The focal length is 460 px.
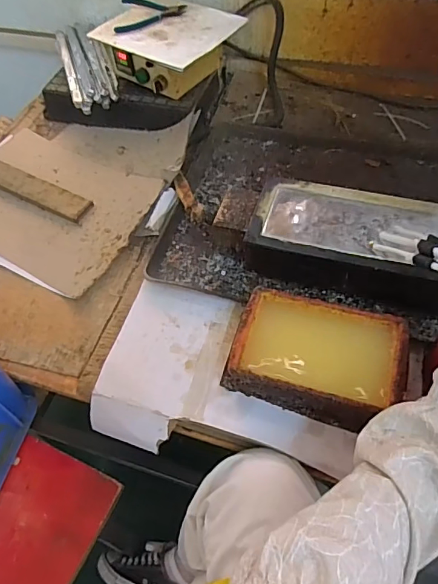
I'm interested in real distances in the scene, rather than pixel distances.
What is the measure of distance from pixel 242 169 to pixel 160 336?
1.226 feet

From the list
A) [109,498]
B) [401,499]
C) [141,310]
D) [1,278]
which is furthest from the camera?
[1,278]

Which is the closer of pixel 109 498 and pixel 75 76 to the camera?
pixel 109 498

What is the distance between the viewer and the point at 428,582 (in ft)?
3.678

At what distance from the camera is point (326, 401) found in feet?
1.749

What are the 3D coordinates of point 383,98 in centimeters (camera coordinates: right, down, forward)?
(34.1, -40.0, 96.3)

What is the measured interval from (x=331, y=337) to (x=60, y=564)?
44.5 centimetres

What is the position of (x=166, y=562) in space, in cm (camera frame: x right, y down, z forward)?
(-8.9, 45.3, 77.4)

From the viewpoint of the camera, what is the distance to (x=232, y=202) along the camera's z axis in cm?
70.4

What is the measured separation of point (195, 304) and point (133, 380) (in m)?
0.145

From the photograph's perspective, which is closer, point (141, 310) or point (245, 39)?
point (141, 310)

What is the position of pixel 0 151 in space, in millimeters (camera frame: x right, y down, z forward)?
(-446, -285, 937)

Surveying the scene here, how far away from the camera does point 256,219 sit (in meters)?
0.665

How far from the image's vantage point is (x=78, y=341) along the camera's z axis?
2.293ft

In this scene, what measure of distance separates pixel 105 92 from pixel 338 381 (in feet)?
2.371

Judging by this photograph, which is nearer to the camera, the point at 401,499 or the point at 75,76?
the point at 401,499

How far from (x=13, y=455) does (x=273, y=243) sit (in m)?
0.471

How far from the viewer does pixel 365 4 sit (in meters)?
0.896

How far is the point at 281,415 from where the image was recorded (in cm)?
58.4

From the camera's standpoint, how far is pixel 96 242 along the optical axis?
0.802 m

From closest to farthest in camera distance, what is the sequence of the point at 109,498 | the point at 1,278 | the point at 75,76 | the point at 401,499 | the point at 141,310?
1. the point at 401,499
2. the point at 109,498
3. the point at 141,310
4. the point at 1,278
5. the point at 75,76

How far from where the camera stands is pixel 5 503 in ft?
2.013
